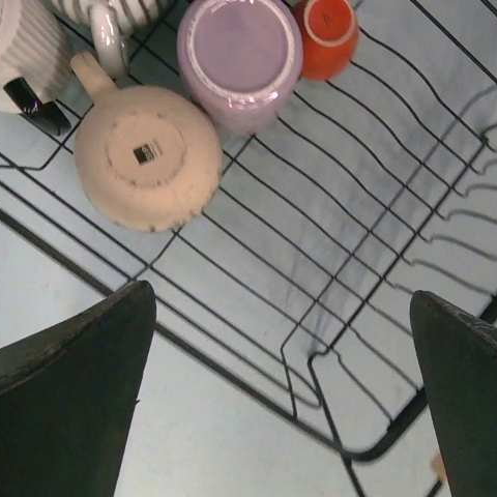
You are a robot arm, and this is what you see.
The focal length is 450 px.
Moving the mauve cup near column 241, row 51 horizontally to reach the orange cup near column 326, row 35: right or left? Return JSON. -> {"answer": "right"}
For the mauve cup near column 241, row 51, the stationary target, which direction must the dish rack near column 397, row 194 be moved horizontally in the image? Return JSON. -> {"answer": "left"}
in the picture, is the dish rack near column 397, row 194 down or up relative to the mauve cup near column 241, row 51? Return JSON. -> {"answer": "down"}
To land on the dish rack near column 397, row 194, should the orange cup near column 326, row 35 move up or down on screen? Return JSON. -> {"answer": "down"}
